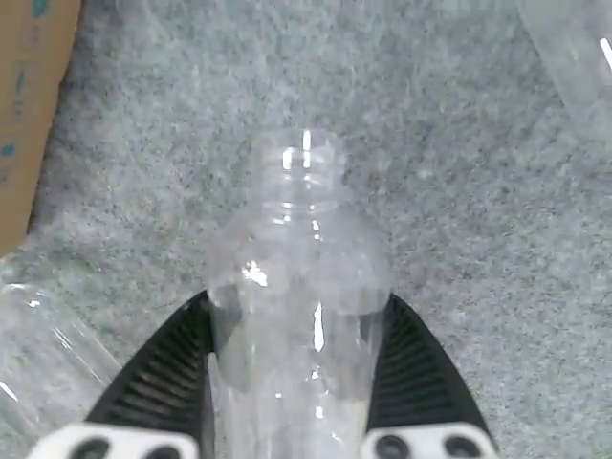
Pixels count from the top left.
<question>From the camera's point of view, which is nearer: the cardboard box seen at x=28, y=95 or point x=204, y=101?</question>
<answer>Closer: the cardboard box seen at x=28, y=95</answer>
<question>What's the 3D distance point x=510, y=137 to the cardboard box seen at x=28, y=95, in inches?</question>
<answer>Straight line: 6.8 inches.</answer>
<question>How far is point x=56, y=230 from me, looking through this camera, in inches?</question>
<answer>About 7.0 inches from the camera.</answer>
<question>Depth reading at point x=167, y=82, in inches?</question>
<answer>Its depth is about 6.3 inches.</answer>
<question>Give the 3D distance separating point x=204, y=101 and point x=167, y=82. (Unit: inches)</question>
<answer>Around 0.6 inches, point to point.</answer>
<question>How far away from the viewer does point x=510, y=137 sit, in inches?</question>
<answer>6.8 inches.</answer>
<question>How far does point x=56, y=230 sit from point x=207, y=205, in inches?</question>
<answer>That's roughly 2.5 inches.</answer>
